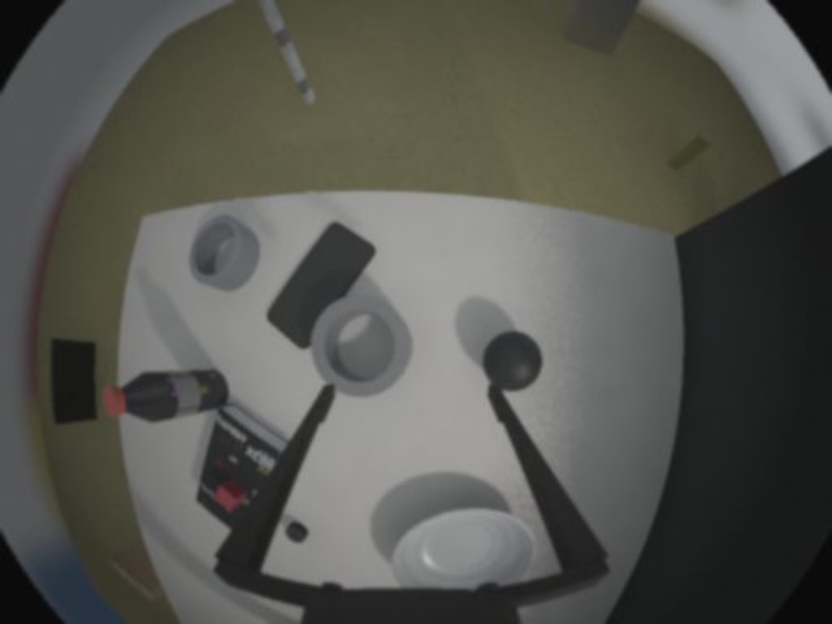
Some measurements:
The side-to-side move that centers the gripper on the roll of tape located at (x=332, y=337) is 90 mm left.
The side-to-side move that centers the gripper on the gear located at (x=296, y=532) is 160 mm left.
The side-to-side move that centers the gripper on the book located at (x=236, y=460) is 231 mm left.
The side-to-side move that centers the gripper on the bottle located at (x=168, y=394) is 266 mm left.
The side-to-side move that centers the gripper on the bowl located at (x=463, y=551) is 68 mm right.
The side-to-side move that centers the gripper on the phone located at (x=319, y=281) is 115 mm left.
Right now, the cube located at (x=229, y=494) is 313 mm from the gripper tips.
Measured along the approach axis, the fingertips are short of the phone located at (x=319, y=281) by 200 mm.
